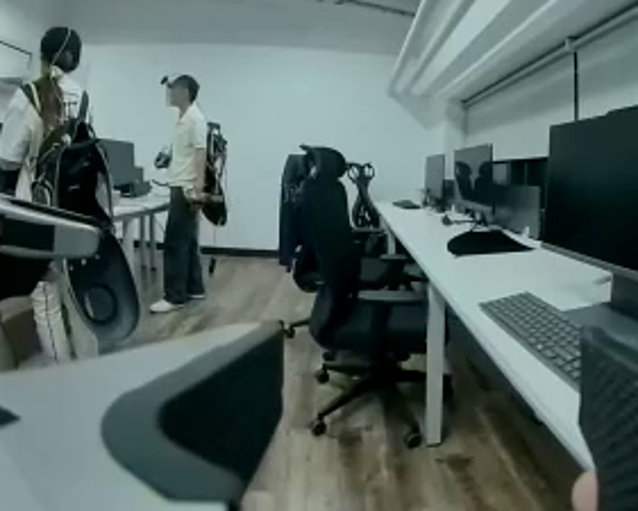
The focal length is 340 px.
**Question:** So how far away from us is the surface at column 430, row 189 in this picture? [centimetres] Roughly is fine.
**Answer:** ~299 cm

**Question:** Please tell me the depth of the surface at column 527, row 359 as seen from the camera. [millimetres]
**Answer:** ~512 mm

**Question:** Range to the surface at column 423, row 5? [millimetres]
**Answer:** ~1564 mm

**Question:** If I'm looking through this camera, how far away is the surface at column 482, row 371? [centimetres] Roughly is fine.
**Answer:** ~177 cm

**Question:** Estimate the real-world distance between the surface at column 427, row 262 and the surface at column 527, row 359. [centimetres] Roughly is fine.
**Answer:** ~67 cm

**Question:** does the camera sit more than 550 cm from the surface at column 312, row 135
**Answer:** No

